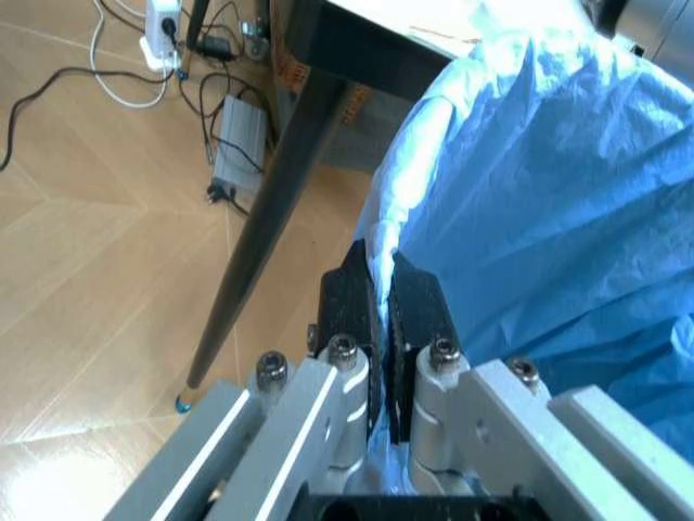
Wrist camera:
Q1. farther from camera: the black table leg at pixel (277, 189) than the crinkled light-blue bag at pixel (542, 183)?
A1. Yes

Q2. What's the 3D distance the point at (283, 315) to the black table leg at pixel (277, 189) (millimeters)? Tell me briefly.
A2. ~589 mm

Q3. I'd like the distance from the camera to the point at (120, 268). [millimeters] Tell me briefly.
A3. Depth: 810 mm.

Q4. For this image, determine the depth of the point at (283, 315). [millimeters] Tell me briefly.
A4. The point at (283, 315) sits about 965 mm away.

Q5. Is the point at (582, 346) less than 100 mm from the camera?
A5. No

